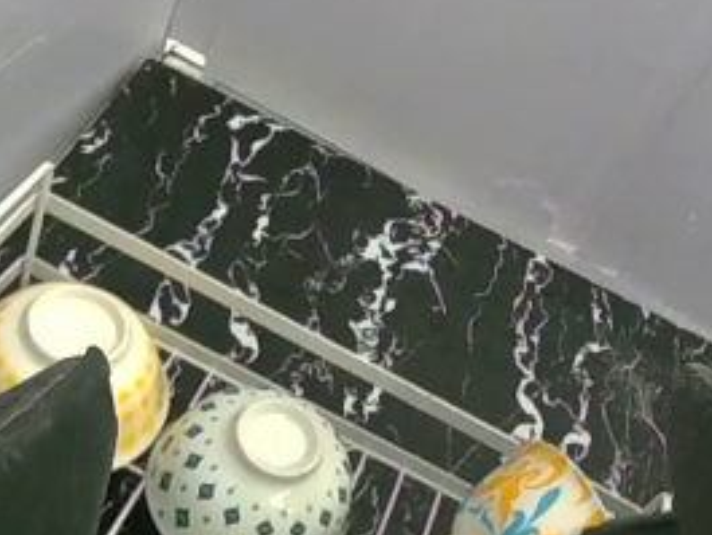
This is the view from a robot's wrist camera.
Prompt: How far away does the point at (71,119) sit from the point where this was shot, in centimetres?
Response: approx. 80.7 cm

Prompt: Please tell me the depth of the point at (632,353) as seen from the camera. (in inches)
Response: approx. 34.3 in

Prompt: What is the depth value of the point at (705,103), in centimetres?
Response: approx. 80.9 cm

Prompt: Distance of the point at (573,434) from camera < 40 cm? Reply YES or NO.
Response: NO

